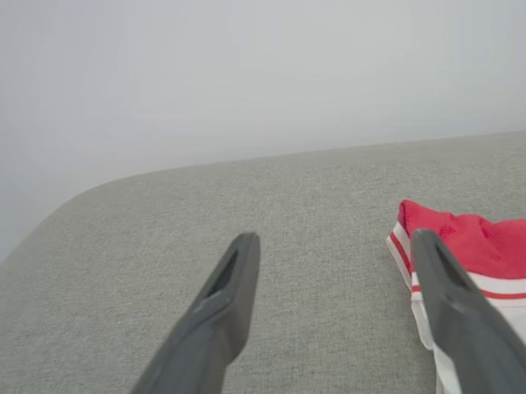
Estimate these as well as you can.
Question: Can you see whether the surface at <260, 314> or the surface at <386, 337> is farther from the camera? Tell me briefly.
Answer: The surface at <260, 314> sits farther back.

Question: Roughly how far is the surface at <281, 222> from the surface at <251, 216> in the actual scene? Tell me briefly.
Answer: My estimate is 1.3 in.

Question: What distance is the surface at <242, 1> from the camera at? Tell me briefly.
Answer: Depth: 21.1 in.

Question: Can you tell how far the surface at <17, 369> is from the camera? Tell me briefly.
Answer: I'd estimate 11.3 in.

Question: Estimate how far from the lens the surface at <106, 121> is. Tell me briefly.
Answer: About 26.0 in from the camera.

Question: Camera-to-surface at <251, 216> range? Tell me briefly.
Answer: It's 14.3 in away.

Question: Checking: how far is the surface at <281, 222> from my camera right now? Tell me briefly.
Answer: I'd estimate 13.4 in.

